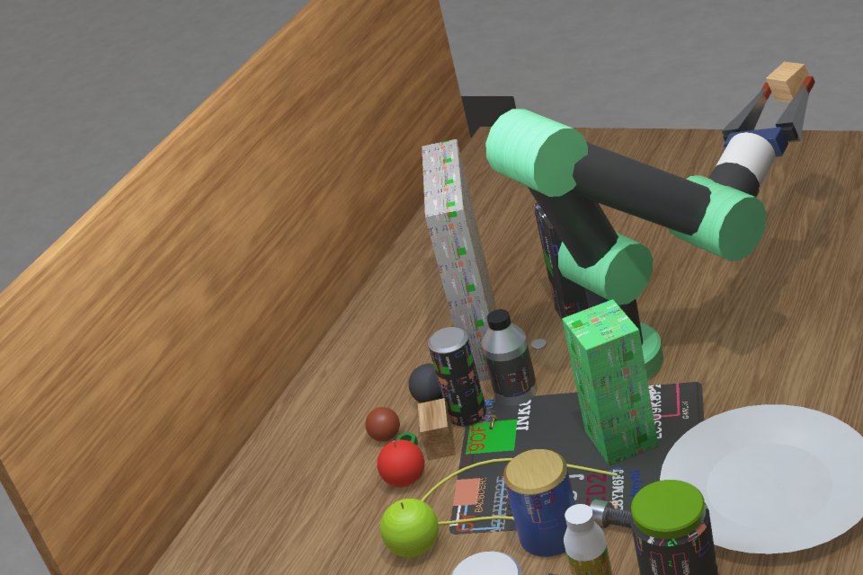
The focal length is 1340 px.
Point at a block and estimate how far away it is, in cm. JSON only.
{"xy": [787, 80], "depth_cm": 179.2}
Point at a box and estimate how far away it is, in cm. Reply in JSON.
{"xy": [458, 244], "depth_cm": 173.5}
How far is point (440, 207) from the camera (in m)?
1.721
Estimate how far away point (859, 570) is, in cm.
144.7
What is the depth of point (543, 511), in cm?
151.6
